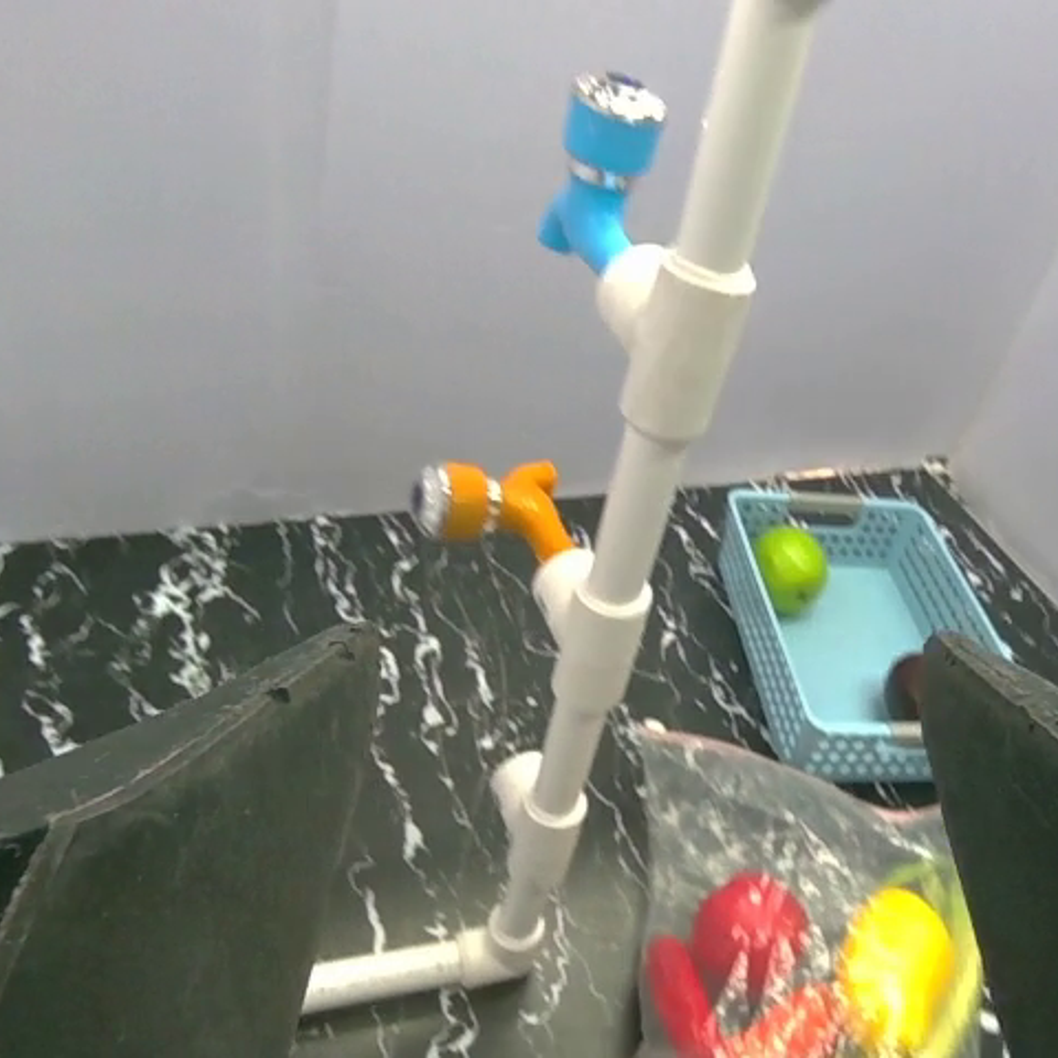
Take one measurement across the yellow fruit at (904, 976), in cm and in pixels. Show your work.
Physical span ≈ 6.4 cm
Edge pixels: (841, 957), (944, 989)
Span in pixels = √((944 − 841)² + (989 − 957)²) = 108 px
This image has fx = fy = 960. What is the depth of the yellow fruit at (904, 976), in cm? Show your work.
Depth = focal length × physical span / span in pixels = 960 × 6.4 / 108 = 56.9 cm
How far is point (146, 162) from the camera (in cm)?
64.5
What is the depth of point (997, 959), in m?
0.119
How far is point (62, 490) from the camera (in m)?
0.774
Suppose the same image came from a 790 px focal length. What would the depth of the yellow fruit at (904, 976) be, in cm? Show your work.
Depth = focal length × physical span / span in pixels = 790 × 6.4 / 108 = 46.8 cm
